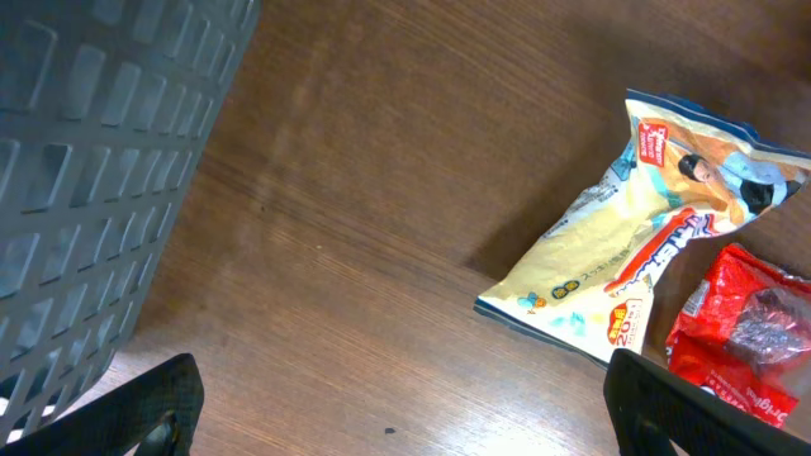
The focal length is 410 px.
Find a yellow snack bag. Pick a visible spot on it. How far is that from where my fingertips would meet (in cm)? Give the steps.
Where the fingertips would meet: at (401, 374), depth ~ 9.5 cm
Yellow snack bag: at (697, 177), depth ~ 23.5 cm
Forward = object depth - fingertip depth = 23.5 - 9.5 = 14.0 cm
Right of the fingertips ~ 16.9 cm
Down from the fingertips ~ -6.3 cm
Distance = sqrt(forward**2 + right**2 + down**2) = sqrt(14.0**2 + 16.9**2 + (-6.3)**2) = 22.8 cm
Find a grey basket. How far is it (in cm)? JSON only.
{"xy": [119, 65], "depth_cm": 15.8}
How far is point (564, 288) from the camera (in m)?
0.278
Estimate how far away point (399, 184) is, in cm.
31.3
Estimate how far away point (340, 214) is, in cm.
31.5
